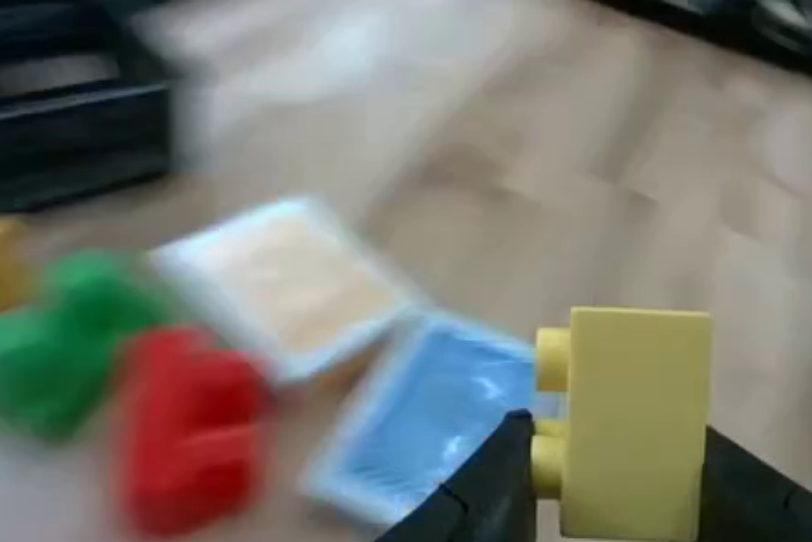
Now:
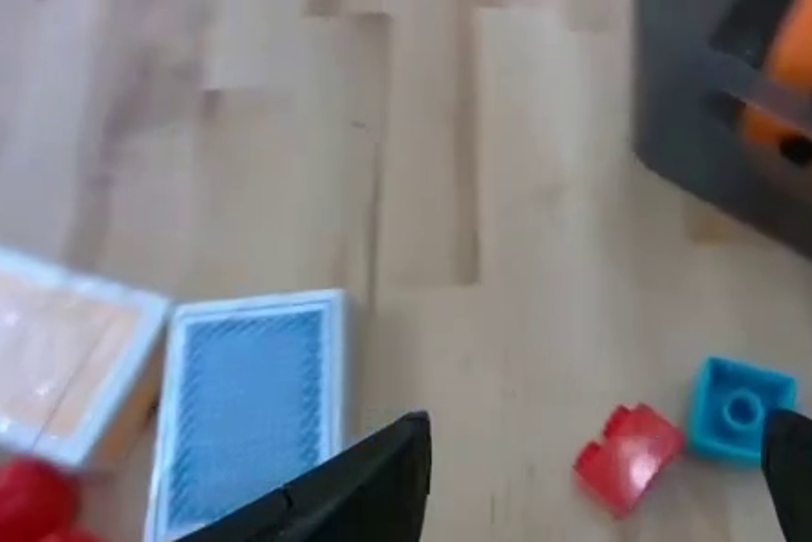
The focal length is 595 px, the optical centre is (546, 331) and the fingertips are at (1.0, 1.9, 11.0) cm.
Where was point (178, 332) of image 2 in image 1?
[421, 331]
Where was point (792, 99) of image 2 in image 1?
out of view
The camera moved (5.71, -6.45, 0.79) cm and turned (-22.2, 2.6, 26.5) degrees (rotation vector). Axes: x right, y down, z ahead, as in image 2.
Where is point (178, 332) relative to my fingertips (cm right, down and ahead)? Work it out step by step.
In image 1: (421, 331)
Lens distortion: small
Without the rotation = (421, 331) rotated by (22.2, -2.6, -26.5) degrees = (344, 165)
Shift in y = 165 - 332 = -167 px
Pixels from centre = 165 - 331 = -166 px
Depth = (focal length · move down - pixels from centre · move ahead) / shift = (595 · (-6.45) - (-166) · 0.79) / (-167) = (-3837.75 - (-131.14)) / (-167) = -3706.61 / (-167) = 22.2 cm
Right of the camera ≈ -13.9 cm
Down from the camera ≈ 0.0 cm
From the fingertips = (right, down, depth) - fingertips = (-13.9, 0.0, 22.2) - (1.0, 1.9, 11.0) = (-14.9, -1.9, 11.2) cm
Between the fingers? no
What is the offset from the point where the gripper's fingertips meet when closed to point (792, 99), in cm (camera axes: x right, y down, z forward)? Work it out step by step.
In image 1: out of view, so can't triangulate
Estimated depth ≈ 18.5 cm
Right of the camera = (x - centre x) · depth / focal length = (792 - 546) · 18.5 / 595 = 7.6 cm
Down from the camera = (y - centre y) · depth / focal length = (99 - 331) · 18.5 / 595 = -7.2 cm
From the fingertips = (right, down, depth) - fingertips = (7.6, -7.2, 18.5) - (1.0, 1.9, 11.0) = (6.6, -9.1, 7.5) cm
Between the fingers? no
